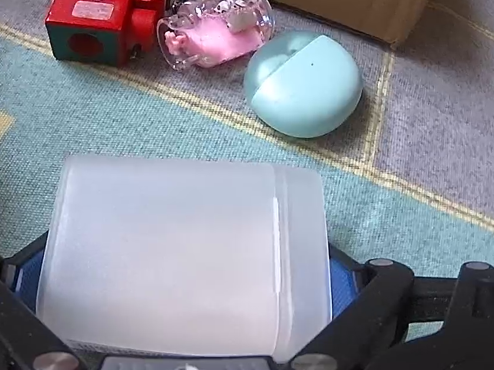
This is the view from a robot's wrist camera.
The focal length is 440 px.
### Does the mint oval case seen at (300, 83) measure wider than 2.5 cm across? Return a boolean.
true

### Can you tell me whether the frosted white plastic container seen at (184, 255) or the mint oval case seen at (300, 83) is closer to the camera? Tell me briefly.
It looks like the frosted white plastic container is nearer.

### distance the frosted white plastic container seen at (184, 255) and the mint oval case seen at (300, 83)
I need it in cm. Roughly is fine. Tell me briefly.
Looks like 10 cm.

